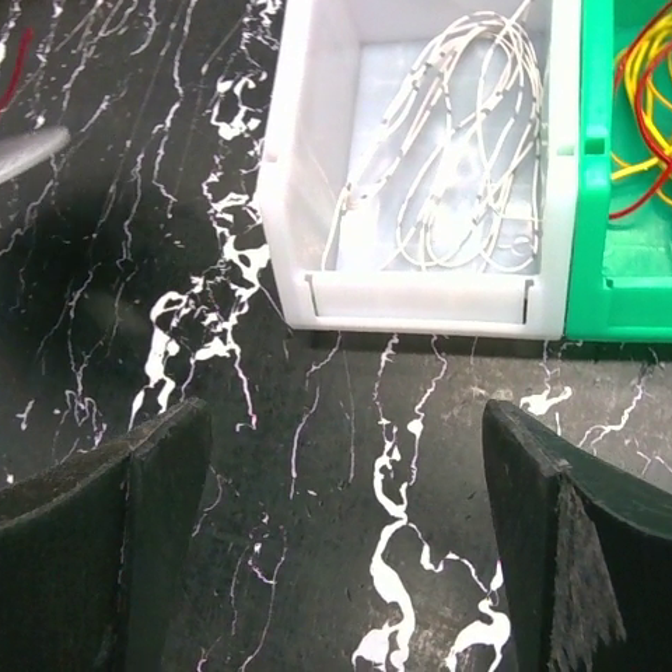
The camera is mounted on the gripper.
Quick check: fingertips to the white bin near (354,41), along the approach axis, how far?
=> Around 24.5 cm forward.
